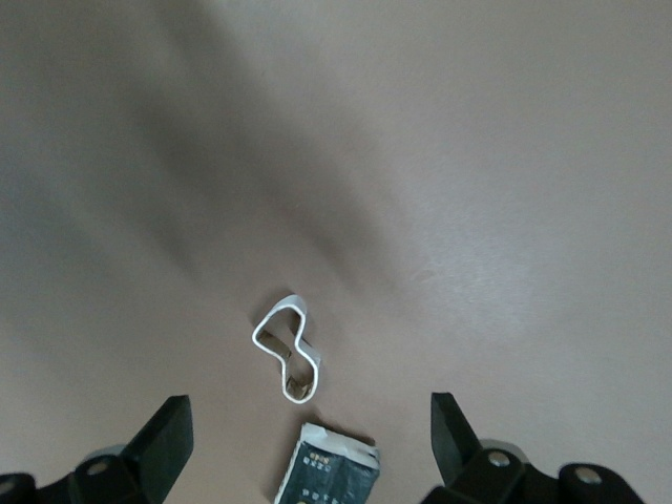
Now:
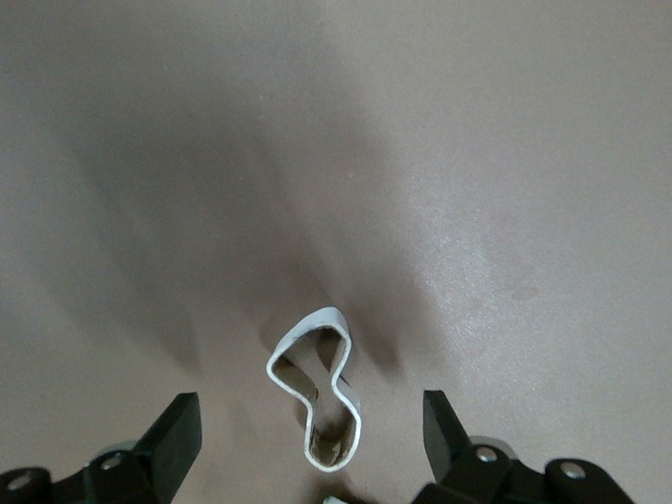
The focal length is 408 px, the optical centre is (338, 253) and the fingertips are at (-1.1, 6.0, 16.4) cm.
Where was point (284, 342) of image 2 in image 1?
[264, 320]
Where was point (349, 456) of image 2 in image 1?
[312, 391]
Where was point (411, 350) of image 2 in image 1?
[352, 318]
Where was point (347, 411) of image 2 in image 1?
[308, 362]
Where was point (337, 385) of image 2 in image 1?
[299, 346]
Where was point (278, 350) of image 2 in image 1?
[260, 324]
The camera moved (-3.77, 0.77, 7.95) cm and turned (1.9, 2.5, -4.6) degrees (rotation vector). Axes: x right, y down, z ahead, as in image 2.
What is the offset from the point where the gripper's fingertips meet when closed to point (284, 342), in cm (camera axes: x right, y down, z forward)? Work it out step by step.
Same point in image 1: (264, 320)
Lens distortion: small
With the camera's turn undone = (264, 320) rotated by (-1.9, -2.5, 4.6) degrees = (239, 328)
Parallax in x = 239 − 284 = -45 px
Pixels from centre = 239 − 338 = -99 px
Depth = (focal length × move right − pixels from centre × move ahead) ÷ parallax = (408 × (-3.77) − (-99) × 7.95) ÷ (-45) = (-1538.16 − (-787.05)) ÷ (-45) = -751.11 ÷ (-45) = 16.7 cm
Right of the camera = (x − centre x) × depth ÷ focal length = (284 − 338) × 16.7 ÷ 408 = -2.2 cm
Down from the camera = (y − centre y) × depth ÷ focal length = (342 − 253) × 16.7 ÷ 408 = 3.6 cm
Offset = (right, down, depth) − fingertips = (-2.2, 3.6, 16.7) − (-1.1, 6.0, 16.4) = (-1.1, -2.4, 0.3) cm
Between the fingers? no
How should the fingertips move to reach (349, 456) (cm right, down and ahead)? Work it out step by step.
Same point in image 1: (312, 391)
Lens distortion: small
With the camera's turn undone = (312, 391) rotated by (-1.9, -2.5, 4.6) degrees = (282, 404)
Parallax in x = 282 − 349 = -67 px
Pixels from centre = 282 − 338 = -56 px
Depth = (focal length × move right − pixels from centre × move ahead) ÷ parallax = (408 × (-3.77) − (-56) × 7.95) ÷ (-67) = (-1538.16 − (-445.2)) ÷ (-67) = -1092.96 ÷ (-67) = 16.3 cm
Right of the camera = (x − centre x) × depth ÷ focal length = (349 − 338) × 16.3 ÷ 408 = 0.4 cm
Down from the camera = (y − centre y) × depth ÷ focal length = (456 − 253) × 16.3 ÷ 408 = 8.1 cm
Offset = (right, down, depth) − fingertips = (0.4, 8.1, 16.3) − (-1.1, 6.0, 16.4) = (1.5, 2.1, -0.1) cm
Between the fingers? no
